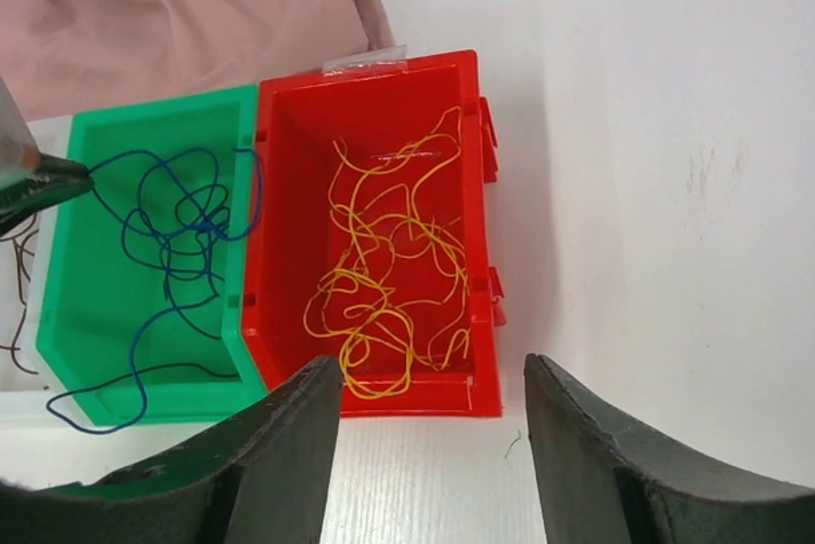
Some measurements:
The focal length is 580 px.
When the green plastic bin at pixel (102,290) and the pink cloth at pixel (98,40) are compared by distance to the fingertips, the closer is the green plastic bin.
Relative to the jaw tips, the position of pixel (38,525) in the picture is lower.
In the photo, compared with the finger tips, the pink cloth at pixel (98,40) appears higher.
